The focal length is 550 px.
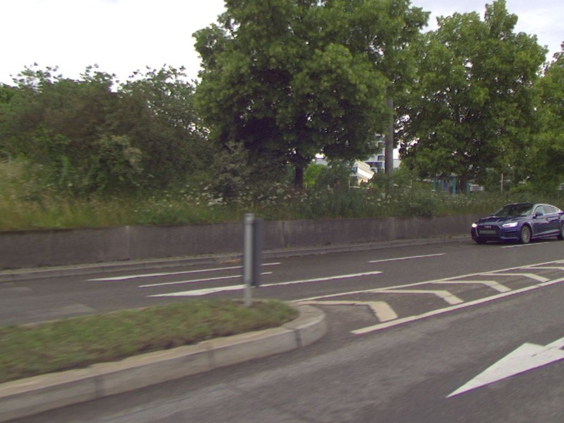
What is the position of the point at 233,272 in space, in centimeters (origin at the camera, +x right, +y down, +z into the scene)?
(-102, 124, 1173)

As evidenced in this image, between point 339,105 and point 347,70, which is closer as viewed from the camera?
point 347,70

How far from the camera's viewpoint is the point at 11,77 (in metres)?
21.7

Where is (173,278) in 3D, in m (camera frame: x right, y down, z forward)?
(-2.14, 1.26, 10.96)

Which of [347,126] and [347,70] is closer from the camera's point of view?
[347,70]

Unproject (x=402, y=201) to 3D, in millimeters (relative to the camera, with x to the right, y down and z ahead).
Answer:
(4587, -366, 21164)

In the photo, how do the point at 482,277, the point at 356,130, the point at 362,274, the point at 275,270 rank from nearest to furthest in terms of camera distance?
the point at 482,277, the point at 362,274, the point at 275,270, the point at 356,130

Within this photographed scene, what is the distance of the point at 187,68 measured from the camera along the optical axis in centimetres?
2376

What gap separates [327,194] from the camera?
19020 millimetres

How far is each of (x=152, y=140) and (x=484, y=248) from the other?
10294 mm

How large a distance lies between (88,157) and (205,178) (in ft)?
12.0

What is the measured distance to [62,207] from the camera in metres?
13.8

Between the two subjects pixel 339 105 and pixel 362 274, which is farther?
pixel 339 105

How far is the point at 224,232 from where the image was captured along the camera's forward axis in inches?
621

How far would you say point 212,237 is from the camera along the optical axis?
15.5m

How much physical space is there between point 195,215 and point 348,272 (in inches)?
228

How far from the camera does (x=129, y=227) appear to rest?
14.0 m

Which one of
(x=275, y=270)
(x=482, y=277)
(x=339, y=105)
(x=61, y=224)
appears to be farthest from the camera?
(x=339, y=105)

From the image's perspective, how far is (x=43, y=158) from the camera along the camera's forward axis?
1629 cm

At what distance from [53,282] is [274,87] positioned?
10042 mm

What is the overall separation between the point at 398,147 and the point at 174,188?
563 inches

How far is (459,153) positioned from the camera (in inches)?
977

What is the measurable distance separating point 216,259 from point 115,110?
568 centimetres
